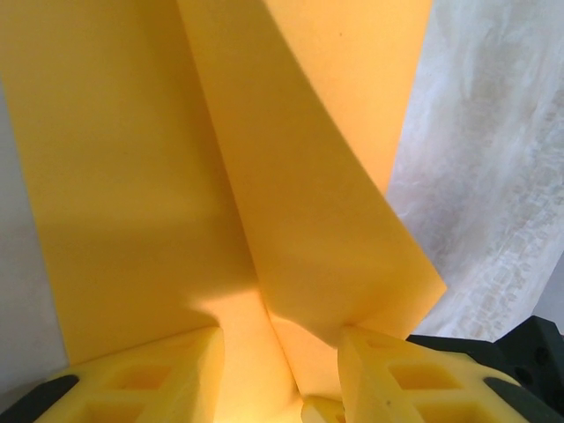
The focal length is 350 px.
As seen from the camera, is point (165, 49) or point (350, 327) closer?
point (165, 49)

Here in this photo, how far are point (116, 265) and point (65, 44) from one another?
0.04 metres

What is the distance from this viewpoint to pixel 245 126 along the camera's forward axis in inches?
2.70

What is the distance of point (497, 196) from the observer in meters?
0.20

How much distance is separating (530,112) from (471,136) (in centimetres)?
6.8

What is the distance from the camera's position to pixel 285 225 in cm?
8.0

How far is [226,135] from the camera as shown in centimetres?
6.9

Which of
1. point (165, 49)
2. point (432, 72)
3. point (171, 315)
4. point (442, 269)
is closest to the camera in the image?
point (165, 49)

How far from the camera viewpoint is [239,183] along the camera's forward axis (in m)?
0.07

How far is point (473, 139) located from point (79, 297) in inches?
6.16

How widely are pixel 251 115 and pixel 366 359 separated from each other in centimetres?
5.4

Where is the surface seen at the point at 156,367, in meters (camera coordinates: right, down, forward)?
(-0.024, 0.031, 0.070)

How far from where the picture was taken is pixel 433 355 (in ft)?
0.23

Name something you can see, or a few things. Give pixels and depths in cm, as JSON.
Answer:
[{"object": "paper plane", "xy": [300, 194], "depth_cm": 7.7}]

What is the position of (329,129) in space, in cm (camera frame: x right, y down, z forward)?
(1.2, -1.9, 7.7)

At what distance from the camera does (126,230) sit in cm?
6.5

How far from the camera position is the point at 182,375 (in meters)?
0.06

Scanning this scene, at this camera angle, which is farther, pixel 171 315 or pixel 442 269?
pixel 442 269
